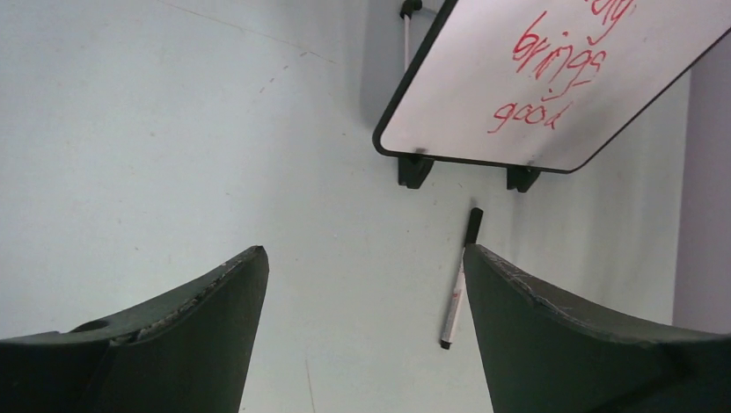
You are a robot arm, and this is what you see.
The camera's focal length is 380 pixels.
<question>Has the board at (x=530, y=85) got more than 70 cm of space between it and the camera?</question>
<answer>No</answer>
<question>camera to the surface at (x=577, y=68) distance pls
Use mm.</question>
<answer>Around 307 mm.</answer>
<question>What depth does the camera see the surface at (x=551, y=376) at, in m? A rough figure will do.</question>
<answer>I'd say 0.08 m.</answer>
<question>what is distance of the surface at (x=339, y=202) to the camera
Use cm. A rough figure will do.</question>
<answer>The surface at (x=339, y=202) sits about 31 cm away.</answer>
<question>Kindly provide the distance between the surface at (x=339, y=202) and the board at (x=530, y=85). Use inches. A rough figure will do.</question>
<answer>Close to 7 in.</answer>
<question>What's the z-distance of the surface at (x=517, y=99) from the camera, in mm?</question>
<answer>It's about 311 mm away.</answer>
